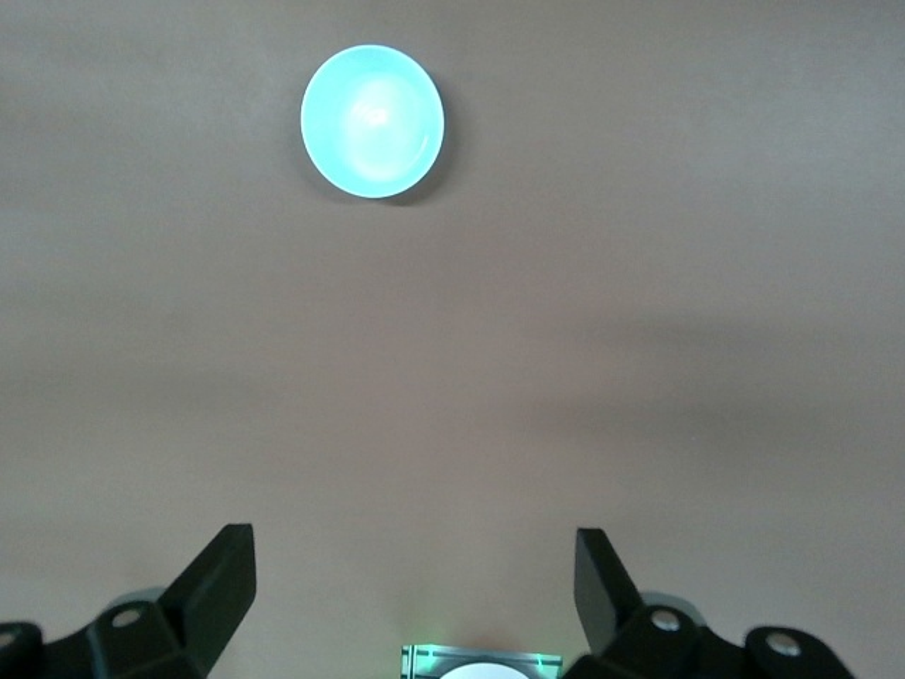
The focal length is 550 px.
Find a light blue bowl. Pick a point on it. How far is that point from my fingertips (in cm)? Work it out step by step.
Where the fingertips would meet: pixel (420, 541), depth ≈ 16.4 cm
Light blue bowl: pixel (372, 109), depth ≈ 49.0 cm
Forward = object depth − fingertip depth = 49.0 − 16.4 = 32.6 cm
Right of the fingertips ≈ -6.4 cm
Down from the fingertips ≈ -26.8 cm
Distance = √(forward² + right² + down²) = √(32.6² + (-6.4)² + (-26.8)²) = 42.7 cm
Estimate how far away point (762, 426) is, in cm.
56.5
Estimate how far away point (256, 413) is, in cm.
57.7
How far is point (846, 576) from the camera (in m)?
0.611
